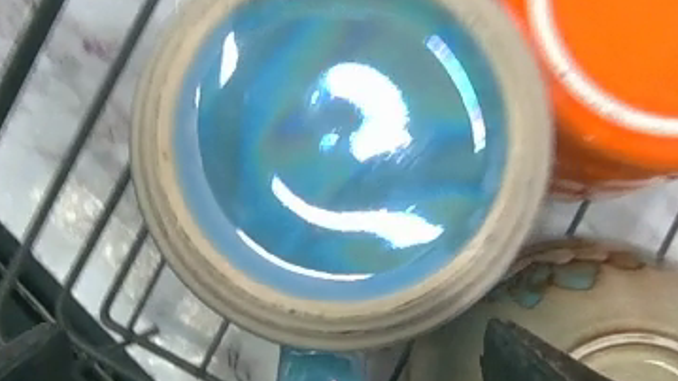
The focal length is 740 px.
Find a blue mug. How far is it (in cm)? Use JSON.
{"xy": [344, 121], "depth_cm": 14.4}
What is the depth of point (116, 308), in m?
0.29
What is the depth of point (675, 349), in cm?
18.8
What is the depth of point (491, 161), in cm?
14.0
